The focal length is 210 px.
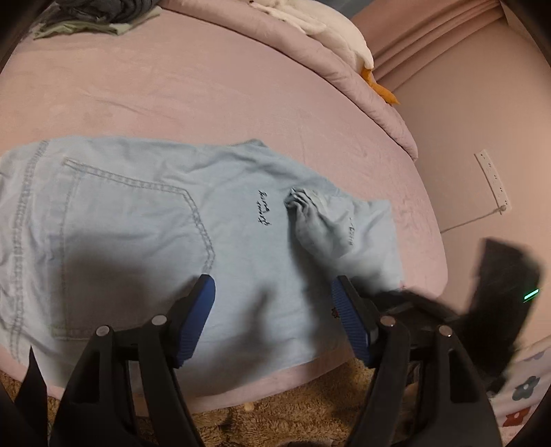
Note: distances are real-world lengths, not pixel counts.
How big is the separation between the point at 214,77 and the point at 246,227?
0.22 metres

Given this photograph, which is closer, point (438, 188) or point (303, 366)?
point (303, 366)

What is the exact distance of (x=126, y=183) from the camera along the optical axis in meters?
0.12

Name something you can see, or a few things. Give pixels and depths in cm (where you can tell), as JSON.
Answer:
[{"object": "brown shaggy rug", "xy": [275, 413]}, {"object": "pink bed", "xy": [206, 86], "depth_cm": 21.4}, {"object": "socket strip", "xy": [492, 179]}]

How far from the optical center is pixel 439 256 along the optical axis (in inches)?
23.10

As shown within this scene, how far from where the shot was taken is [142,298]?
0.10 metres

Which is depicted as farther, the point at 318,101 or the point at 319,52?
the point at 319,52

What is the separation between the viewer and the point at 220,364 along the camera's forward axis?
0.11 m

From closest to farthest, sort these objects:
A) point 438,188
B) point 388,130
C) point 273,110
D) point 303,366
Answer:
point 303,366
point 273,110
point 388,130
point 438,188

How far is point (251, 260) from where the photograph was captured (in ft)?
0.52

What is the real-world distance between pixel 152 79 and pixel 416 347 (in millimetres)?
308

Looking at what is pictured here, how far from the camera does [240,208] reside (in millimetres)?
171

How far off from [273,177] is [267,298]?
11.6cm

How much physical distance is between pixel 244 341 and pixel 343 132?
429mm

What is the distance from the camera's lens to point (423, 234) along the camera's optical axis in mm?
506

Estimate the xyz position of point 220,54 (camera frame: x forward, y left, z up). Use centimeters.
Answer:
(26.9, 9.7, 29.7)

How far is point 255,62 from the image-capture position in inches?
12.74

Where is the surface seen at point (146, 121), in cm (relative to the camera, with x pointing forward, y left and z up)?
(14.8, 11.7, 9.3)
